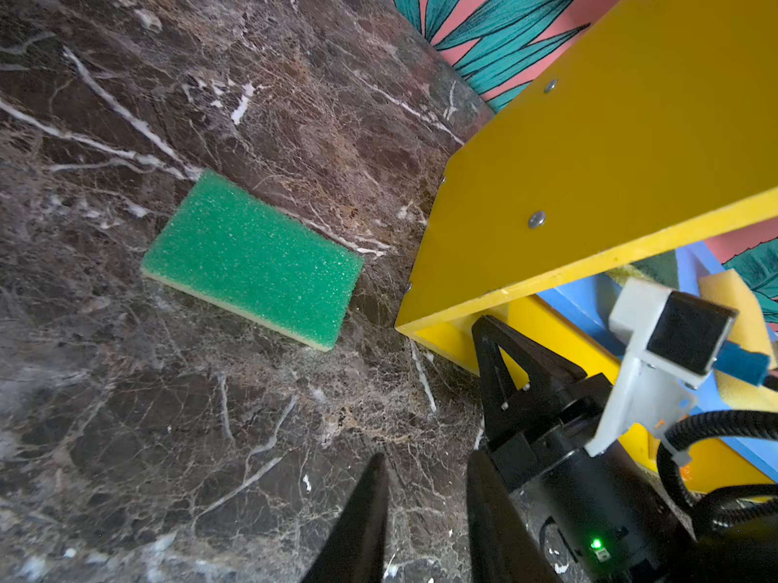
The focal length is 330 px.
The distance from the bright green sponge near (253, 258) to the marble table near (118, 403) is 9.6 cm.
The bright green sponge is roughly 6.8 cm across.
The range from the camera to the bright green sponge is 20.6 cm.
